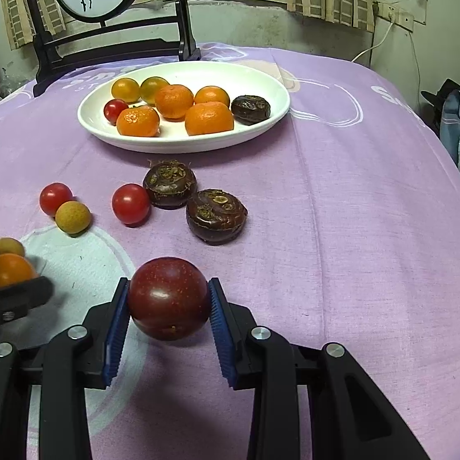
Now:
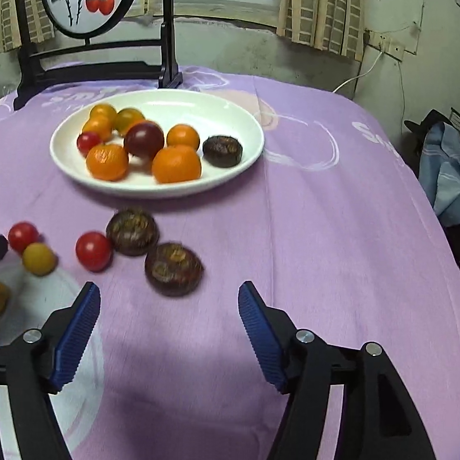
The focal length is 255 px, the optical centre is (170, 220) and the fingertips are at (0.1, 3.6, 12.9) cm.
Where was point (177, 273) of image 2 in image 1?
[221, 215]
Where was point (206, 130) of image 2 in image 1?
[234, 91]
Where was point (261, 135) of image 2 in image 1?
[287, 95]
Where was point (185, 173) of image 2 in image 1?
[219, 125]
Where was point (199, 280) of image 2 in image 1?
[243, 224]
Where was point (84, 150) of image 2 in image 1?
[113, 118]
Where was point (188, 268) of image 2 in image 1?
[232, 210]
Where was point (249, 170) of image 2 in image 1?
[279, 124]
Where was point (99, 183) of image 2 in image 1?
[133, 139]
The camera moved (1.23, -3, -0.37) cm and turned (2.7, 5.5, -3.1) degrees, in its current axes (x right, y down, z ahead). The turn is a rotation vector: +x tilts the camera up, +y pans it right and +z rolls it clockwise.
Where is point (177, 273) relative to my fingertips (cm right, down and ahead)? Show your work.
In image 1: (221, 215)
Lens distortion: small
Without the rotation = (221, 215) rotated by (-2.7, -5.5, 3.1) degrees = (196, 229)
Disparity in y = 229 - 273 = -44 px
Pixels from centre = 229 - 220 = 9 px
Depth = (focal length * move down - pixels from centre * move ahead) / disparity = (255 * (-3) - 9 * (-0.37)) / (-44) = (-765 - (-3.33)) / (-44) = -761.67 / (-44) = 17.3 cm
Right of the camera = (x - centre x) * depth / focal length = (177 - 170) * 17.3 / 255 = 0.5 cm
Down from the camera = (y - centre y) * depth / focal length = (273 - 220) * 17.3 / 255 = 3.6 cm
Offset = (right, down, depth) - fingertips = (0.5, 3.6, 17.3) - (0.1, 3.6, 12.9) = (0.4, 0.0, 4.4) cm
If I closed now, would that point be between the fingertips? no
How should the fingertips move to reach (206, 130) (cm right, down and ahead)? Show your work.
In image 1: (234, 91)
Lens distortion: too large to triangulate
Depth ≈ 32.6 cm
Right of the camera ≈ 4.9 cm
Down from the camera ≈ -12.1 cm
Offset = (right, down, depth) - fingertips = (4.9, -12.1, 32.6) - (0.1, 3.6, 12.9) = (4.8, -15.7, 19.7) cm
If I closed now, would that point be between the fingertips? no
